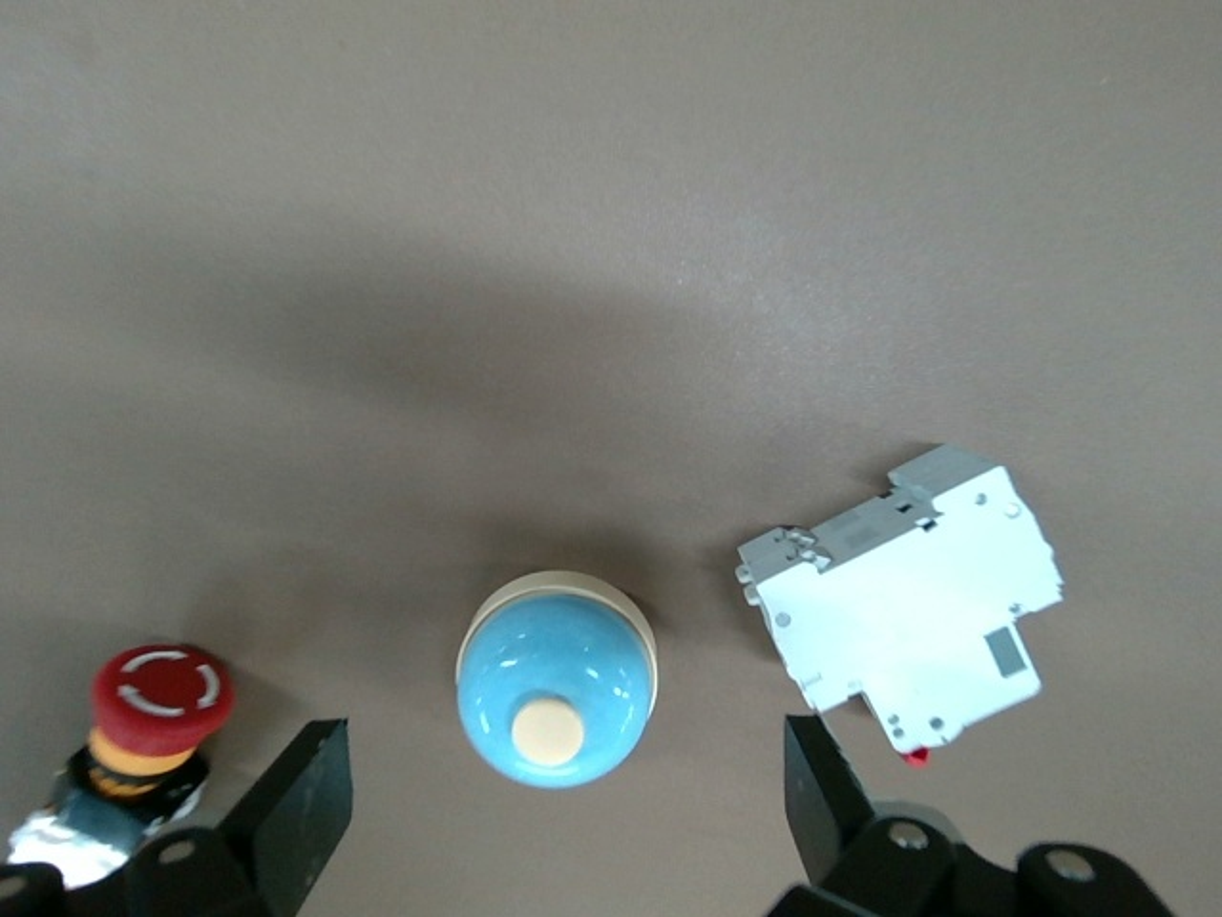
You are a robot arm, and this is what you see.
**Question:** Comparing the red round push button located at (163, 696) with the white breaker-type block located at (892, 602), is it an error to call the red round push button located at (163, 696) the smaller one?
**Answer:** No

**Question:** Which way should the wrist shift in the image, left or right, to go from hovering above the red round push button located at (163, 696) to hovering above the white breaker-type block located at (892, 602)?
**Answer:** Right

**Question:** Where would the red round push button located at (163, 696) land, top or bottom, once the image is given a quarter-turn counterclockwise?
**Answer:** Bottom

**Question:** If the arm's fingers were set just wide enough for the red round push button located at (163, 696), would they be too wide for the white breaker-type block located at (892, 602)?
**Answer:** No

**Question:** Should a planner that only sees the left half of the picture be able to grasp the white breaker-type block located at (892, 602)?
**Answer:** No

